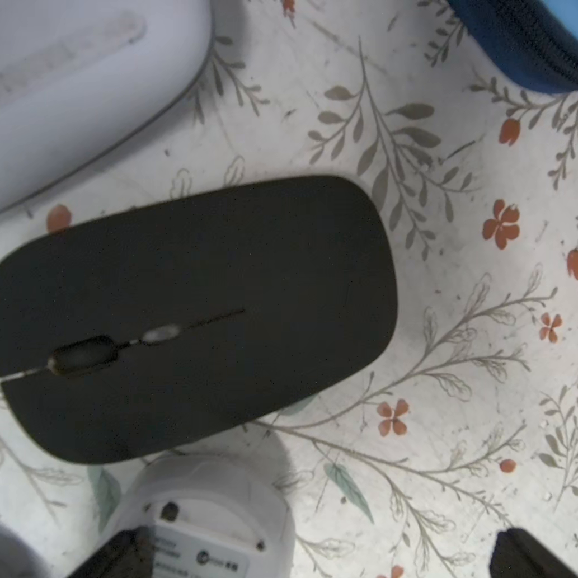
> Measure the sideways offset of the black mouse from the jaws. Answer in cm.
left: 3.5 centimeters
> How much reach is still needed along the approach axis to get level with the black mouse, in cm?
2.2 centimeters
